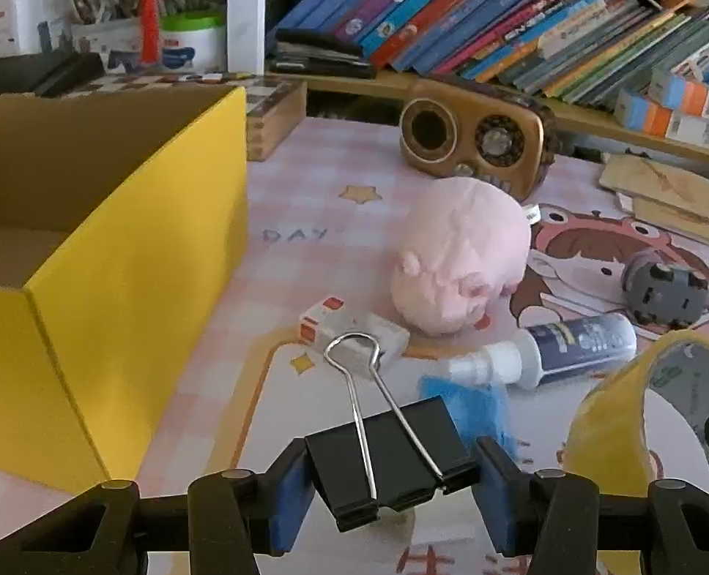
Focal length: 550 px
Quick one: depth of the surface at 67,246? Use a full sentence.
The camera is separated from the surface at 67,246 by 0.160 metres.

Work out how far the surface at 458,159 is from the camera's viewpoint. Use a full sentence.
Seen from the camera, the surface at 458,159 lies at a depth of 0.462 metres.

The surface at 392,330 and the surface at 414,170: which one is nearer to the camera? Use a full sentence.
The nearer to the camera, of the surface at 392,330 and the surface at 414,170, is the surface at 392,330.

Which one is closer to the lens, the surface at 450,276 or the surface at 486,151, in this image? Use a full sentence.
In this photo, of the surface at 450,276 and the surface at 486,151, the one closer to the camera is the surface at 450,276.

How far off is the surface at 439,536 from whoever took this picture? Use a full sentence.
The camera depth at the surface at 439,536 is 0.208 metres.

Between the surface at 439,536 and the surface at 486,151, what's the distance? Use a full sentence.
The real-world distance between the surface at 439,536 and the surface at 486,151 is approximately 0.326 metres.

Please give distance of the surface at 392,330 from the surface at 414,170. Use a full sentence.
distance from the surface at 392,330 to the surface at 414,170 is roughly 0.246 metres

